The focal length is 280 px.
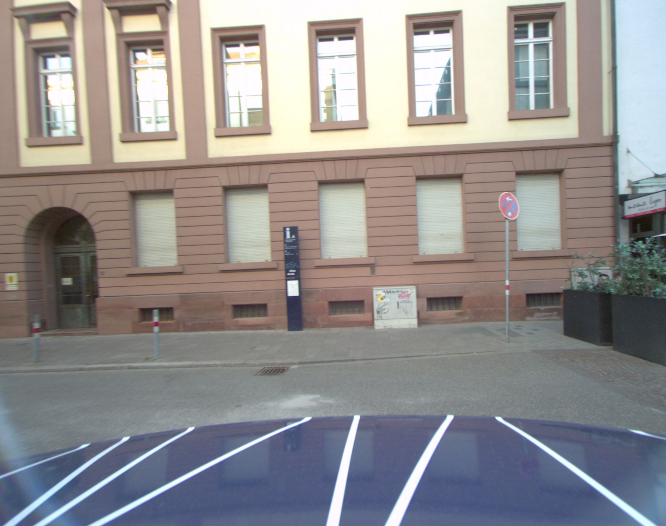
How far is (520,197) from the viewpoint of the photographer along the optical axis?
24.0ft

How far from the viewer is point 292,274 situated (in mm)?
7411

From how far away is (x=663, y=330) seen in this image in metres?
3.50

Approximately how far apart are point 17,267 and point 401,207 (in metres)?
11.0

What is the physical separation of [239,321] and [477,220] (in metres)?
7.17

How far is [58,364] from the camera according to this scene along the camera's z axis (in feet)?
20.9

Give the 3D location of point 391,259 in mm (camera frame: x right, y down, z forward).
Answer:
(1627, -98, 7420)

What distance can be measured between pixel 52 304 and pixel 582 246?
1549 centimetres

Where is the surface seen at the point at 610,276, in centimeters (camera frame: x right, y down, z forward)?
(480, 22, 433)

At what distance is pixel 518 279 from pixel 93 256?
11.8 metres

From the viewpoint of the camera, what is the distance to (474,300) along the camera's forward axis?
7.08 m

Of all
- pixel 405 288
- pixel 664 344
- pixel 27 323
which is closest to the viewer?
pixel 664 344

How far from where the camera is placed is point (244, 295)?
7.89m

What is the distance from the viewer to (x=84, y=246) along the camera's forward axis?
929cm

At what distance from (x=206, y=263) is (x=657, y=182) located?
40.4 feet

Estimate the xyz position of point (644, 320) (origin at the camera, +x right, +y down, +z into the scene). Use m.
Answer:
(4.78, 0.87, 3.76)

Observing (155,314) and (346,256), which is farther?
(155,314)

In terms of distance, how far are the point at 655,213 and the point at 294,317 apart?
909 centimetres

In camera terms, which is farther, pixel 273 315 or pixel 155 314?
pixel 155 314

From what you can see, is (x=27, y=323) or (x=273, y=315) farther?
(x=27, y=323)

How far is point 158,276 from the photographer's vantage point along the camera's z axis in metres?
8.12

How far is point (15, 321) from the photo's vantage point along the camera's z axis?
8658mm

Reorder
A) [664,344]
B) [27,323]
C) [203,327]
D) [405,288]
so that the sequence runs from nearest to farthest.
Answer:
[664,344]
[405,288]
[203,327]
[27,323]
